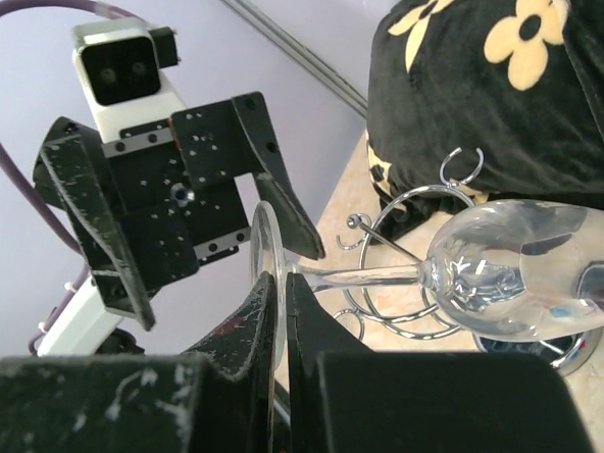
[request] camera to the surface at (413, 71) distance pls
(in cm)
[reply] about 56.0cm
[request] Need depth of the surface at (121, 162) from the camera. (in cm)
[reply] about 24.3cm
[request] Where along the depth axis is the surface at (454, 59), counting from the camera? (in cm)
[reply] about 49.4cm
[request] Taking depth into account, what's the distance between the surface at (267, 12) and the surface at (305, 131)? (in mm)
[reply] about 287mm
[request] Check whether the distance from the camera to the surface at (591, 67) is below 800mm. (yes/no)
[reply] yes
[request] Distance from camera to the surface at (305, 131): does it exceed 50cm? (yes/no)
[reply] yes
